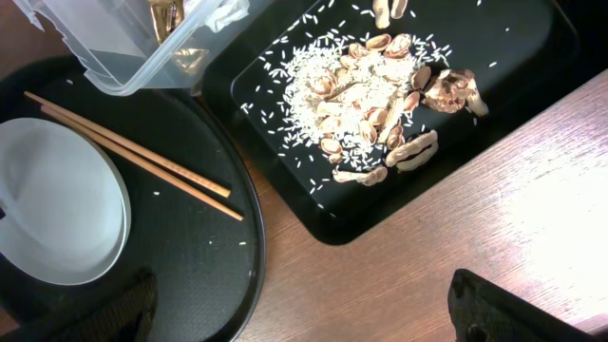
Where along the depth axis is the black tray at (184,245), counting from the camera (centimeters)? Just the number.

33.3

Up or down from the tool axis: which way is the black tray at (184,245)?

down

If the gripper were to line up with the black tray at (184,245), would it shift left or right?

left

